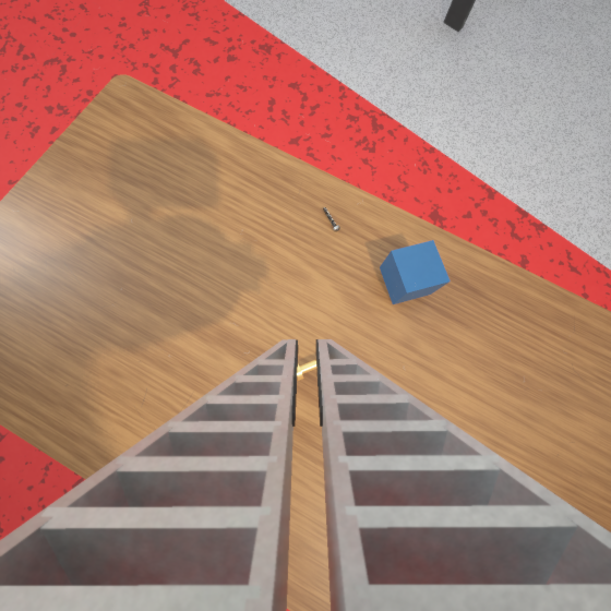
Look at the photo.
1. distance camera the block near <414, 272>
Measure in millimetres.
205 mm.
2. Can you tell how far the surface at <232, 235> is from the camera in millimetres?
241 mm.
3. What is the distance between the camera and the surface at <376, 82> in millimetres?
1338 mm.
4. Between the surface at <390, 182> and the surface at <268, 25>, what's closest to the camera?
The surface at <390, 182>.
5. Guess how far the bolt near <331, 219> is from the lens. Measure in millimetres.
242 mm.
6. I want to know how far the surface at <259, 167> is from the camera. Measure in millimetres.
256 mm.
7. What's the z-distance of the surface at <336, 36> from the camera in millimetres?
1395 mm.
